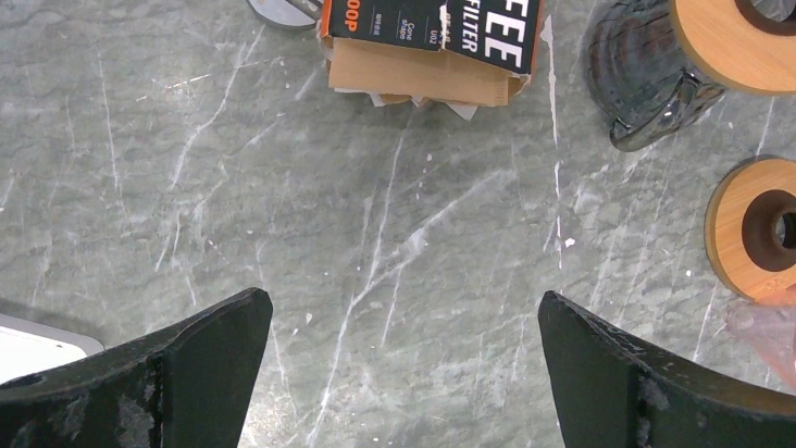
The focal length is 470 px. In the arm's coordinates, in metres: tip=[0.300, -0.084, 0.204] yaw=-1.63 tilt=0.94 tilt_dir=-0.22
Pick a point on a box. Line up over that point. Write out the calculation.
Box: pixel (431, 39)
Where the gripper would land: (357, 275)
Error right in the image ≈ 0.037 m
Error up in the image ≈ 0.145 m
Image right, in the arm's axes = (cos(yaw), sin(yaw)) = (cos(-1.63), sin(-1.63)) = (-0.059, -0.998)
Image up, in the arm's axes = (-sin(yaw), cos(yaw)) = (0.998, -0.059)
Move = error right * image right + error up * image up = 0.037 * (-0.059, -0.998) + 0.145 * (0.998, -0.059) = (0.143, -0.045) m
Goal = tip + move = (0.300, -0.084) + (0.143, -0.045) = (0.443, -0.129) m
Length of the move = sqrt(0.143^2 + (-0.045)^2) = 0.150 m
Lined up before the move (within 0.02 m)? 0.150 >= 0.02, so no
